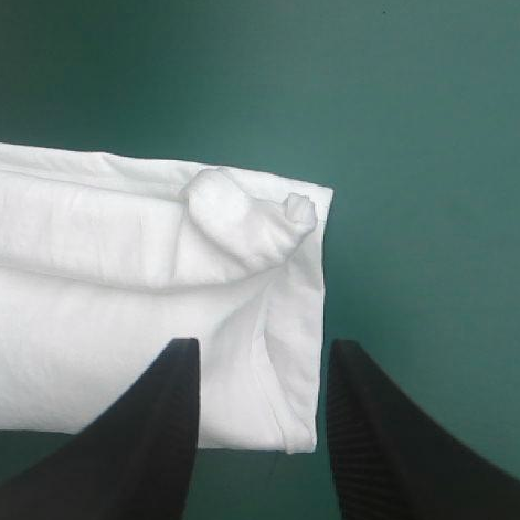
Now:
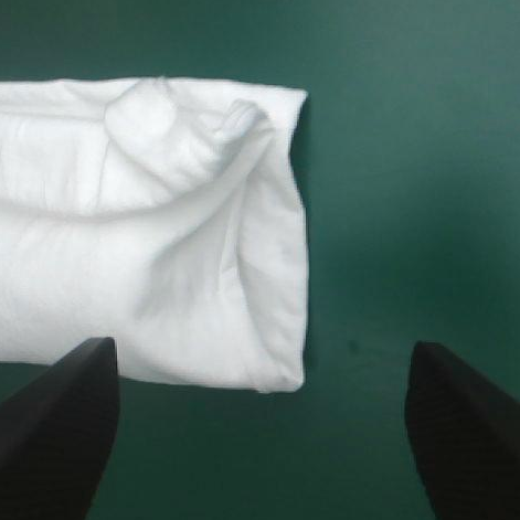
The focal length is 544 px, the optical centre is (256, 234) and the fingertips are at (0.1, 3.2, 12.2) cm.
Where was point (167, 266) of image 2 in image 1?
[221, 336]
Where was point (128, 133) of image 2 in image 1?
[211, 216]
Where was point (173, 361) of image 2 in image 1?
[220, 423]
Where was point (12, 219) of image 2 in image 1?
[38, 282]
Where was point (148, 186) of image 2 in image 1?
[223, 264]
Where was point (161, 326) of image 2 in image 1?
[211, 391]
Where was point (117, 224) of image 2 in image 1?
[178, 296]
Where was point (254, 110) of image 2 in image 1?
[311, 204]
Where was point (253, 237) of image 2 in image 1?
[277, 311]
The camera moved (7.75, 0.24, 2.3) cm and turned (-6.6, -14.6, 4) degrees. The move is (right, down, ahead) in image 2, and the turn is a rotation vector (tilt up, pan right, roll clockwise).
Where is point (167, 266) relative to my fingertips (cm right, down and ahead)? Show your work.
Same point in image 1: (221, 336)
Lens distortion: small
Without the rotation = (221, 336) rotated by (6.6, 14.6, -4) degrees = (366, 270)
Parallax in x = 366 − 167 = 199 px
Pixels from centre = 366 − 256 = 110 px
Depth = (focal length × move right − pixels from centre × move ahead) ÷ parallax = (544 × 7.75 − 110 × 2.3) ÷ 199 = (4216 − 253) ÷ 199 = 3963 ÷ 199 = 19.9 cm
Right of the camera = (x − centre x) × depth ÷ focal length = (167 − 256) × 19.9 ÷ 544 = -3.3 cm
Down from the camera = (y − centre y) × depth ÷ focal length = (266 − 234) × 19.9 ÷ 544 = 1.2 cm
From the fingertips = (right, down, depth) − fingertips = (-3.3, 1.2, 19.9) − (0.1, 3.2, 12.2) = (-3.4, -2.0, 7.7) cm
If I closed now, would that point be between the fingertips? no
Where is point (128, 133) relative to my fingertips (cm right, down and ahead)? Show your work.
Same point in image 1: (211, 216)
Lens distortion: small
Without the rotation = (211, 216) rotated by (6.6, 14.6, -4) degrees = (348, 150)
Parallax in x = 348 − 128 = 220 px
Pixels from centre = 348 − 256 = 92 px
Depth = (focal length × move right − pixels from centre × move ahead) ÷ parallax = (544 × 7.75 − 92 × 2.3) ÷ 220 = (4216 − 211.6) ÷ 220 = 4004.4 ÷ 220 = 18.2 cm
Right of the camera = (x − centre x) × depth ÷ focal length = (128 − 256) × 18.2 ÷ 544 = -4.3 cm
Down from the camera = (y − centre y) × depth ÷ focal length = (133 − 234) × 18.2 ÷ 544 = -3.4 cm
From the fingertips = (right, down, depth) − fingertips = (-4.3, -3.4, 18.2) − (0.1, 3.2, 12.2) = (-4.4, -6.6, 6.0) cm
If I closed now, would that point be between the fingertips? no
